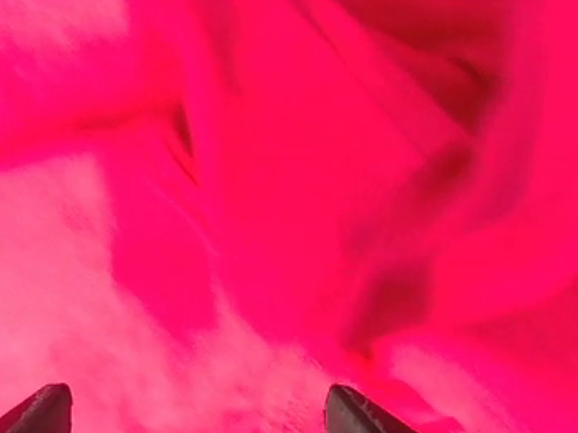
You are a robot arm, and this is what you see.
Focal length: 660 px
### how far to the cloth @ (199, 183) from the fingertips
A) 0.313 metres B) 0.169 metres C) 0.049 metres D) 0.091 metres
C

